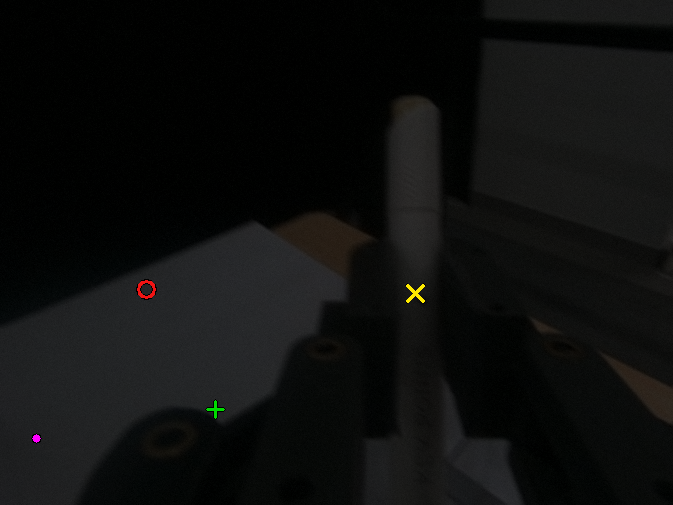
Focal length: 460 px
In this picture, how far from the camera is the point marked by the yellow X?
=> 90 mm
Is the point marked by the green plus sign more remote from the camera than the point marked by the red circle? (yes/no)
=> no
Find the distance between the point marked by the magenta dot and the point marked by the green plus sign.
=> 126 mm
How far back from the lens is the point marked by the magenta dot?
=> 347 mm
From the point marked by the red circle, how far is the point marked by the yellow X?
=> 457 mm
